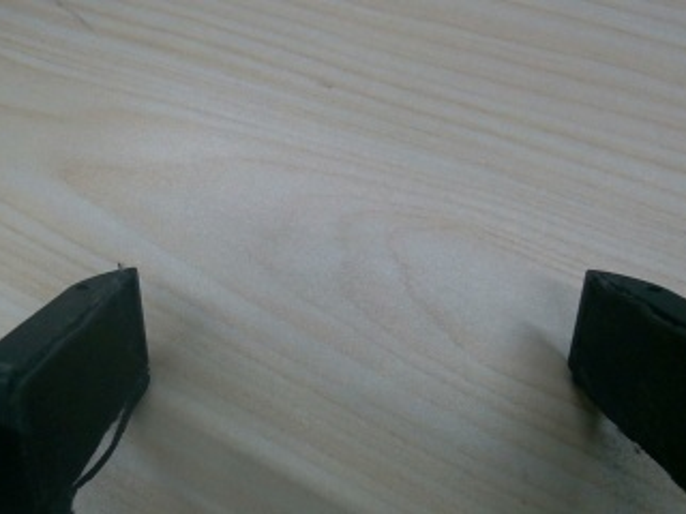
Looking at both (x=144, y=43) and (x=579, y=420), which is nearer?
(x=579, y=420)

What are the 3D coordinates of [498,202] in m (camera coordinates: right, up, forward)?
(0.039, 0.014, 0.121)

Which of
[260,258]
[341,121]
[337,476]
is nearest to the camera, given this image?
[337,476]

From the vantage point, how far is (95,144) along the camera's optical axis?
0.410 ft

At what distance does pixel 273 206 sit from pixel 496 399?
0.068m

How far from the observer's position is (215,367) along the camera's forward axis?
99mm

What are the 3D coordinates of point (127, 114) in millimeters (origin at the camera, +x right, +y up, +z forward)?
(-62, 41, 130)

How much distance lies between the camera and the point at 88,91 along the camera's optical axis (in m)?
0.134

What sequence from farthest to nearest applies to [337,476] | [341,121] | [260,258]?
1. [341,121]
2. [260,258]
3. [337,476]

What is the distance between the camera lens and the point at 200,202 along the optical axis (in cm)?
11.8

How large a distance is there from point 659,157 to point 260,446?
126mm

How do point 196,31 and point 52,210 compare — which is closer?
point 52,210

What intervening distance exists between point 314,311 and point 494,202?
0.054 meters

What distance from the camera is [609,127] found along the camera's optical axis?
13.4 cm

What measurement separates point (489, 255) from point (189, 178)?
0.258 ft

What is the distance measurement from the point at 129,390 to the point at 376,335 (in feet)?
0.169

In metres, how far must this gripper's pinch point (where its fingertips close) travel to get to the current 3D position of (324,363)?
0.021

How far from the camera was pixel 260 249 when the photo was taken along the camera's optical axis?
0.369ft

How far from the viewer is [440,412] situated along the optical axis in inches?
3.82

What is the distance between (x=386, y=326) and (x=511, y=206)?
1.82 inches

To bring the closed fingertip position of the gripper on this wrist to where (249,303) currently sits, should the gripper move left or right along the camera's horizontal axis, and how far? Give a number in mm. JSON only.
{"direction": "left", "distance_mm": 23}

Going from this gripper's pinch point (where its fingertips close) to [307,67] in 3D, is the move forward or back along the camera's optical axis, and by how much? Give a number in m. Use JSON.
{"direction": "forward", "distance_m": 0.028}

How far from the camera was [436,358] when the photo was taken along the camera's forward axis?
0.335 feet

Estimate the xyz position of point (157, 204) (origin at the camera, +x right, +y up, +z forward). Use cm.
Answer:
(-4.8, 1.3, 11.7)

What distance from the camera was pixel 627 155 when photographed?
130 mm

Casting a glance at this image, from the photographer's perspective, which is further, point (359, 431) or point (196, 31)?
point (196, 31)

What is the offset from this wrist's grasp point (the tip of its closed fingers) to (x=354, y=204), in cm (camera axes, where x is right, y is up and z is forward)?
(0.1, 2.0, 0.6)
